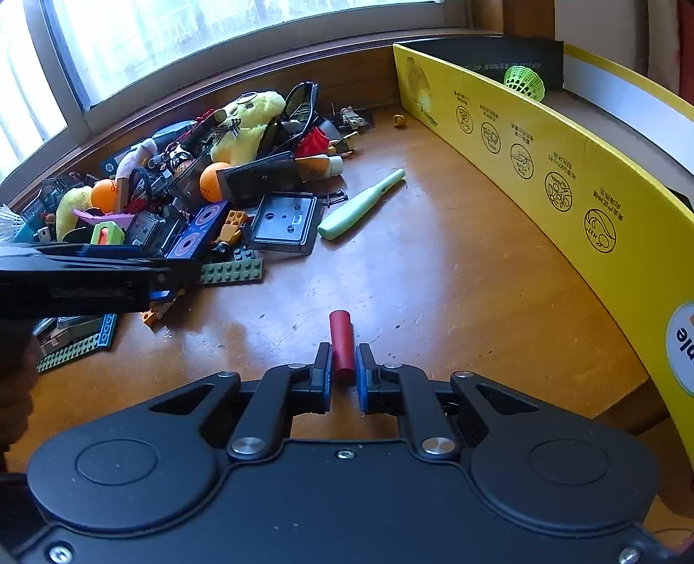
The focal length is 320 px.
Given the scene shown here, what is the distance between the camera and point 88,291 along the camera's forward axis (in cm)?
10.1

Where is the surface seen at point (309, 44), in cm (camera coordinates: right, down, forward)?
(-5.3, -35.1, 40.5)

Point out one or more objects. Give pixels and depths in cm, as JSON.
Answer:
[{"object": "yellow box", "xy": [564, 182], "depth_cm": 16.1}, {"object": "small red tube", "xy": [341, 343], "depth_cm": 15.6}, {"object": "green shuttlecock", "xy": [525, 83], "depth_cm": 31.8}]

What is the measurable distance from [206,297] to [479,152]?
257mm

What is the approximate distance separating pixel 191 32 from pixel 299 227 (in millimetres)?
427

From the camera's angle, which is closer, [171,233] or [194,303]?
[194,303]

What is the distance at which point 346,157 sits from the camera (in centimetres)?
32.3

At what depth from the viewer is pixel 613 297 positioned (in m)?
0.146

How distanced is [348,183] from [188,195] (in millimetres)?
155

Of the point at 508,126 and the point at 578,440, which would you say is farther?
the point at 508,126

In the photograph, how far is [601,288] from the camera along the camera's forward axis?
15.6 centimetres

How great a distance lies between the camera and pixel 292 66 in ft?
1.139

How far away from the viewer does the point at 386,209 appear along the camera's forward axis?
0.255m

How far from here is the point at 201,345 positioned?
7.81 inches

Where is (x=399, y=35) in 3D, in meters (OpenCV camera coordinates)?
(0.078, -0.332, 0.358)

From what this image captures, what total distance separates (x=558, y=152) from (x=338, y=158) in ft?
0.631

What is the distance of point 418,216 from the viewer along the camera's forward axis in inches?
9.54
